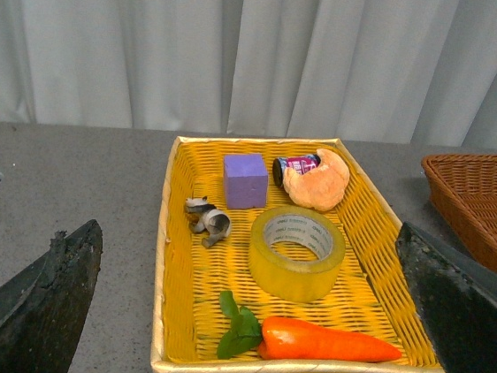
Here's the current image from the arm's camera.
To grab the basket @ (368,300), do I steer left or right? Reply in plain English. In this image, the basket @ (368,300) sits on the gripper's right.
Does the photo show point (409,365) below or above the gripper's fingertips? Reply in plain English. In the photo, point (409,365) is below the gripper's fingertips.
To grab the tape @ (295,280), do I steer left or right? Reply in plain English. In this image, the tape @ (295,280) sits on the gripper's right.
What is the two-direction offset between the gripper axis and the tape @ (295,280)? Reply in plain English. To center the tape @ (295,280) on the tool axis, the gripper moves 7.8 cm to the right and 22.4 cm down.
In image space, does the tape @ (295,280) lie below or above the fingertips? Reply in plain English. The tape @ (295,280) appears below the fingertips in the image.
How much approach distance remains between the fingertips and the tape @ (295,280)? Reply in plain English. Moving straight along its axis, the tool tip reaches the level of the tape @ (295,280) after 18.6 cm.
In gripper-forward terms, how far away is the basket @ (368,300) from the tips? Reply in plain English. In the pointing direction, the distance still to close between the jaws and the basket @ (368,300) is 19.1 cm.
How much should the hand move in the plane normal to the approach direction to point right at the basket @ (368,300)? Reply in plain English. Aligning the claw with the basket @ (368,300) in the end effector's frame takes 16.6 cm to the right and 26.3 cm down.
